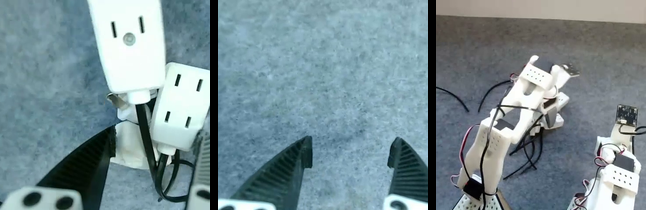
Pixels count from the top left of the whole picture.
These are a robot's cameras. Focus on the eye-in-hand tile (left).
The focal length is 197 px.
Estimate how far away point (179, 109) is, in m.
0.12
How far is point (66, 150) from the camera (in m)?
0.17
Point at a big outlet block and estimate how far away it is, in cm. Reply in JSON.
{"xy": [128, 43], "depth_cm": 8.6}
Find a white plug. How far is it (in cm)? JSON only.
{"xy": [128, 148], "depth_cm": 13.0}
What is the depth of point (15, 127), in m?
0.15
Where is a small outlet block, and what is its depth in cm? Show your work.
Location: (183, 105)
Edges: (169, 145), (193, 67)
Apparent size = sqrt((193 - 169)^2 + (145 - 67)^2) = 82 px
True size ≈ 5.0 cm
Distance from the camera = focal length * true size / apparent size = 197 * 5.0 / 82 = 12.0 cm
